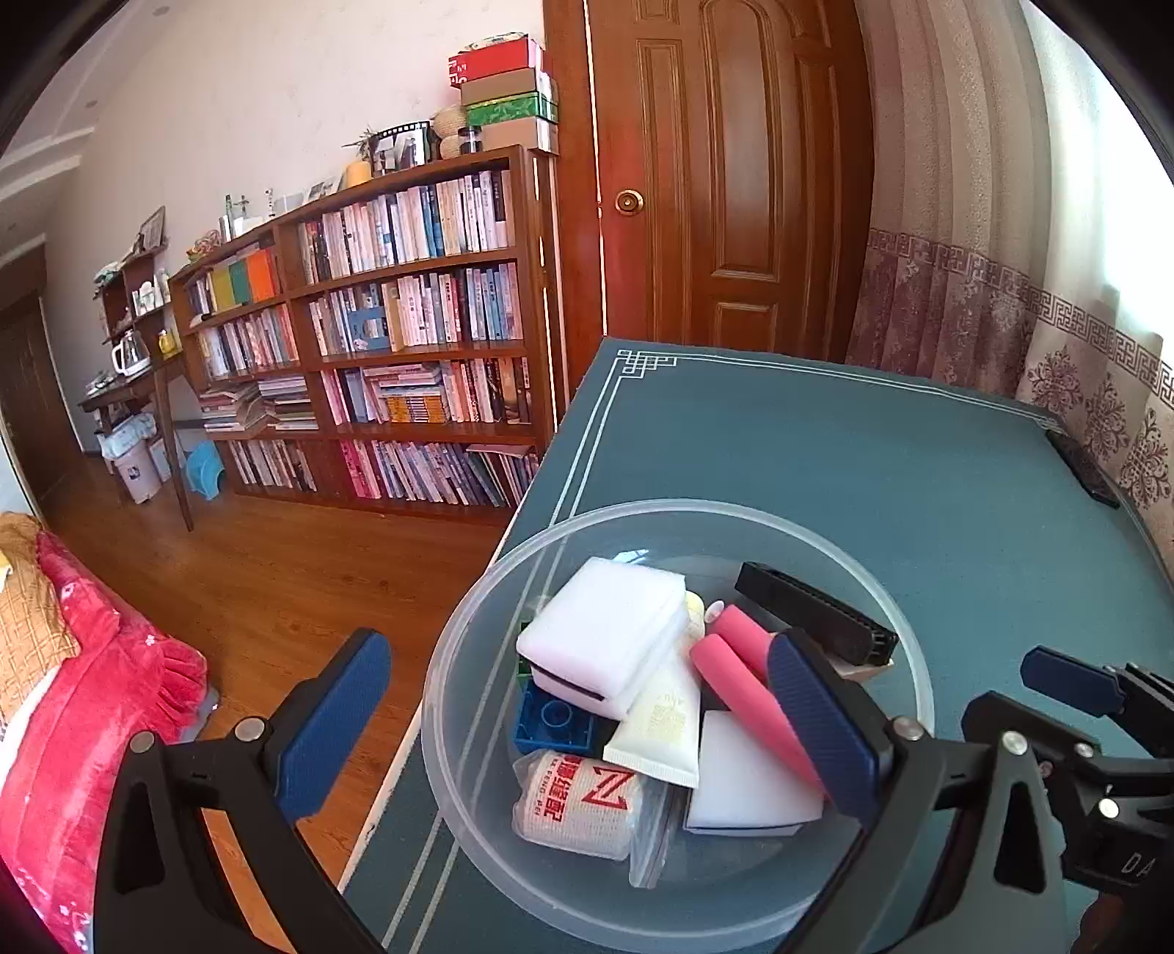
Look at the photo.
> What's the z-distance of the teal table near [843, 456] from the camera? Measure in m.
~0.34 m
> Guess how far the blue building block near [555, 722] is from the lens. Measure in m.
~0.17 m
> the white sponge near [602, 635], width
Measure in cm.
~7 cm
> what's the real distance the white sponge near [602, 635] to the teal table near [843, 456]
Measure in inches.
~12 in
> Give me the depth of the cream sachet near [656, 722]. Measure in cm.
~15 cm
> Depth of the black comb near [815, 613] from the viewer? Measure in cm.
~18 cm
